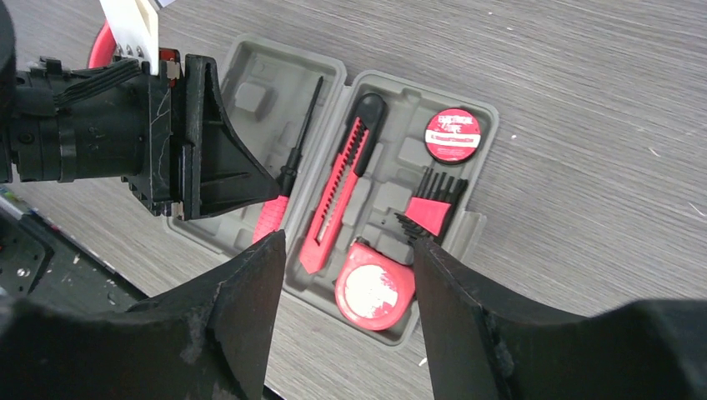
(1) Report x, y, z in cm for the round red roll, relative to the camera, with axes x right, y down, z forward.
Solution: (7.5, -5.0, 27.8)
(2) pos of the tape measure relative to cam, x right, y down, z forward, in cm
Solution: (1.5, 6.7, 27.8)
